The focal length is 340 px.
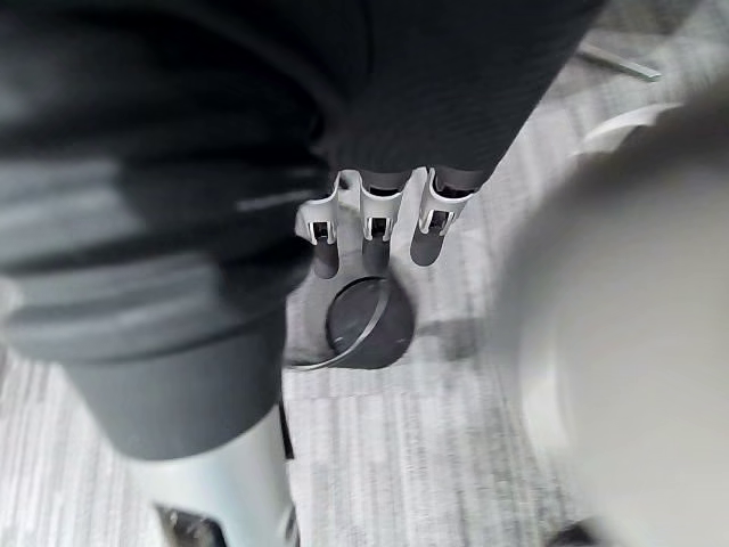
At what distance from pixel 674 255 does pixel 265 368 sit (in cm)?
13.4

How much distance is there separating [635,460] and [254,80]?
15.0 centimetres

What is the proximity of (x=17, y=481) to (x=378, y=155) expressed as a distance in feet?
4.86

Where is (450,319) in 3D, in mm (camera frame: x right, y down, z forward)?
(166, 57, 593)

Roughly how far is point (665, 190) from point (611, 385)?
0.222 feet

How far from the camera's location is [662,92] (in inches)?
21.48

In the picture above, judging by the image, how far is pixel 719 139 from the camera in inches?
3.99

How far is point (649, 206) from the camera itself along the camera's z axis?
117 millimetres

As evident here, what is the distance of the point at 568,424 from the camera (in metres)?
0.13

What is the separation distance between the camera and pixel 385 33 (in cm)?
4.6

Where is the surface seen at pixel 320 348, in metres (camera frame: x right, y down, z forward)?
(-0.064, 0.118, 0.661)

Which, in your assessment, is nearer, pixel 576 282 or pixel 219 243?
pixel 219 243

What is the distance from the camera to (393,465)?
1.861 feet

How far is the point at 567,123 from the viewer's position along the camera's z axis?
59.7 centimetres

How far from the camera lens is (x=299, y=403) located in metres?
0.67

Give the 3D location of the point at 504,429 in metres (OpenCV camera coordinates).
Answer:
(0.225, 0.214, 0.516)

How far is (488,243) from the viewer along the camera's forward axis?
60.2cm

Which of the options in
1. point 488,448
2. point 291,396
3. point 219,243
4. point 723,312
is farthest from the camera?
point 291,396

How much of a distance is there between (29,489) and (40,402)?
9.41 inches

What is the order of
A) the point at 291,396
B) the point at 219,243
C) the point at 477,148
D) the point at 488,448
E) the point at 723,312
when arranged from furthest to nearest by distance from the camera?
the point at 291,396, the point at 488,448, the point at 723,312, the point at 477,148, the point at 219,243

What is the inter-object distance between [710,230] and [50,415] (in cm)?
138.8

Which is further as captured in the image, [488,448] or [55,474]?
[55,474]

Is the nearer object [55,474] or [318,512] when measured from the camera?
[318,512]
